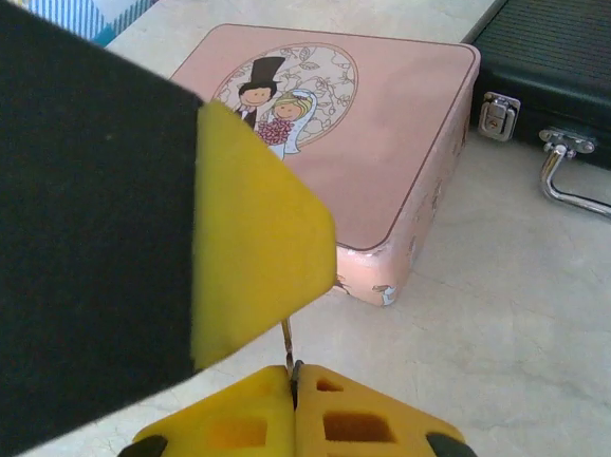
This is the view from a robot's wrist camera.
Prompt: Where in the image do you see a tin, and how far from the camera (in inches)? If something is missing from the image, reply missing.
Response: (x=377, y=128), 10.7 in

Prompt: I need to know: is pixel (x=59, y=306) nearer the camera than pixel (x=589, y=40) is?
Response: yep

